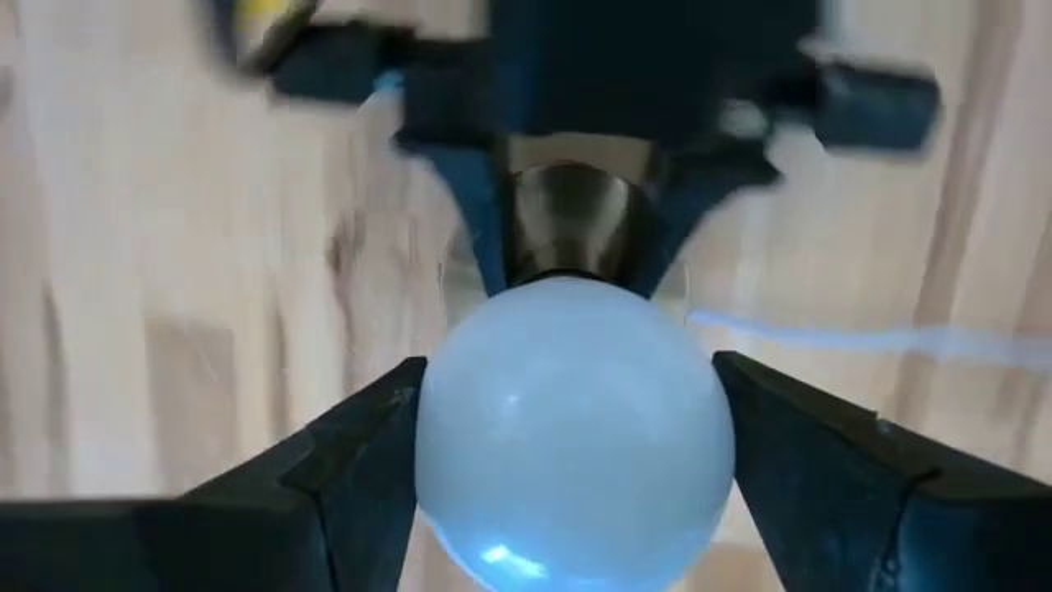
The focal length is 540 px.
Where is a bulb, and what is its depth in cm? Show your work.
Position in the image: (576, 430)
Edges: (418, 434), (732, 434)
Size in pixels = 732 - 418 = 314 px
Real size ≈ 5.4 cm
Depth = focal length * real size / size in pixels = 540 * 5.4 / 314 = 9.3 cm
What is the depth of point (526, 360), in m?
0.09
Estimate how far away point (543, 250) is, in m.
0.18
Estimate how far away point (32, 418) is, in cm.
26.4
